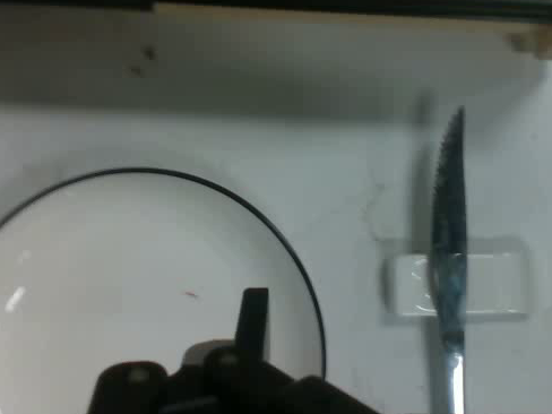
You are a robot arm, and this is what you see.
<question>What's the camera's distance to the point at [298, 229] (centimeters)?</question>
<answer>The point at [298, 229] sits about 33.5cm away.</answer>
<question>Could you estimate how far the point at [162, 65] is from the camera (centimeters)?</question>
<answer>I'd say 34.4cm.</answer>
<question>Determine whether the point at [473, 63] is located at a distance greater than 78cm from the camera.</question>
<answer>No.</answer>
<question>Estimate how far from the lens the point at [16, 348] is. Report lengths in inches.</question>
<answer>Looks like 13.2in.</answer>
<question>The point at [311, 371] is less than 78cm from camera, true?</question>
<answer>Yes.</answer>
